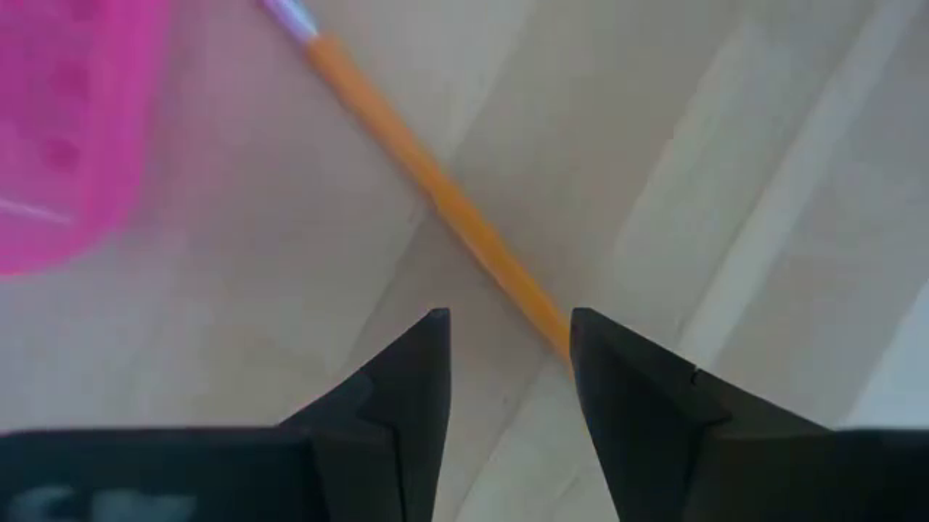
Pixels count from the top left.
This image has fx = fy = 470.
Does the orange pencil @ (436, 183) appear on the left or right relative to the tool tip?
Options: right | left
left
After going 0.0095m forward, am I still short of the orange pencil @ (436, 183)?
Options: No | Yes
Yes
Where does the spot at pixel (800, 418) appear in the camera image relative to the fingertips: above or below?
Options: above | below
below
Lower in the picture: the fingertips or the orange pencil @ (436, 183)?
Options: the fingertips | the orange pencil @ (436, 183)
the fingertips
